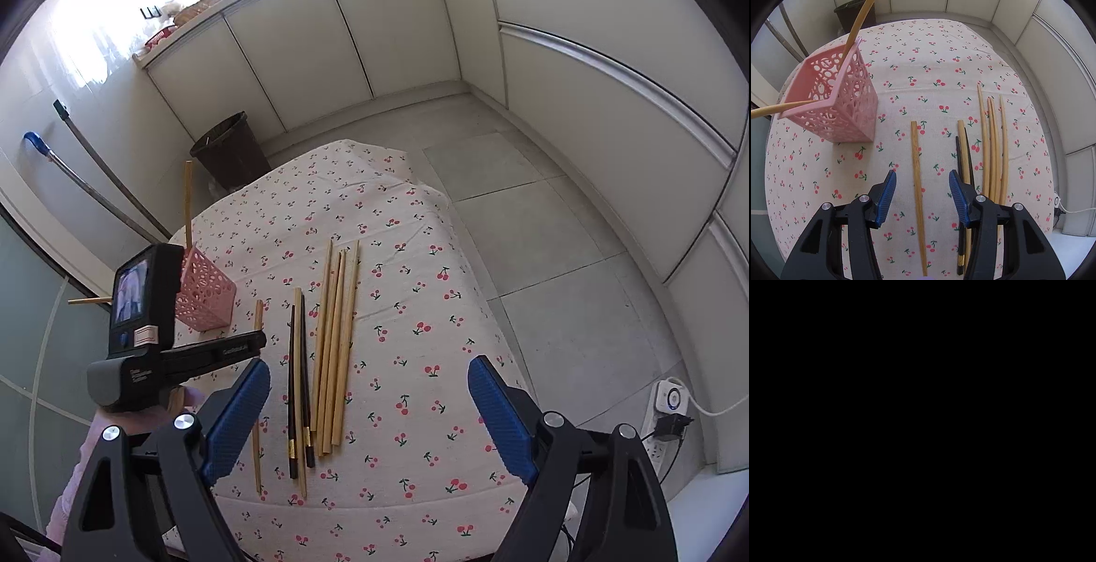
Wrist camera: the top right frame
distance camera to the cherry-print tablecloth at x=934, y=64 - 19.5 centimeters
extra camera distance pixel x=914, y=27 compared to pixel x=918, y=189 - 9.1 centimeters
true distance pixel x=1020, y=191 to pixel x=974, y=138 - 11.2 centimeters
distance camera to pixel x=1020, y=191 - 14.8 centimeters
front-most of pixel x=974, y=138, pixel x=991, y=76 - pixel x=974, y=138
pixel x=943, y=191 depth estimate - 14.8 centimeters
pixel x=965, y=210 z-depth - 7.0 centimeters
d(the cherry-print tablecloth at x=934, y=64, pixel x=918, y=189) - 19.1 centimeters
